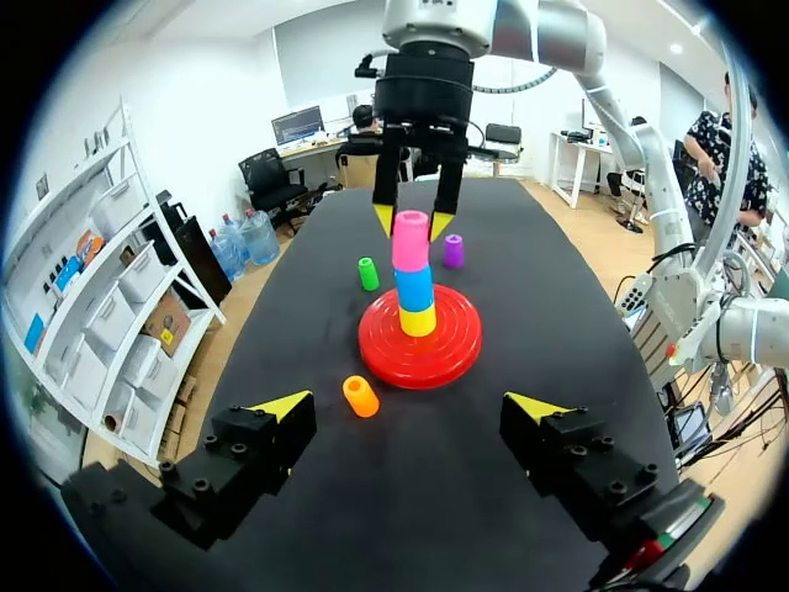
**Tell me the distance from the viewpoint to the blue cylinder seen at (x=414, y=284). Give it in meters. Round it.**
0.28

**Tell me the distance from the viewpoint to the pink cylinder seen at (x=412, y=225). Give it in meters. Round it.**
0.24

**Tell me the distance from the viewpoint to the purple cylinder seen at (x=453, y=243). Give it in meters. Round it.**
0.44

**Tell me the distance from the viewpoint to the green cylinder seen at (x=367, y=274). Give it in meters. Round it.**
0.43

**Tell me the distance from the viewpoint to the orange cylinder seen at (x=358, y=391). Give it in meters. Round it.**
0.26

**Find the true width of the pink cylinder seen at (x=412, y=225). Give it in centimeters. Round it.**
4

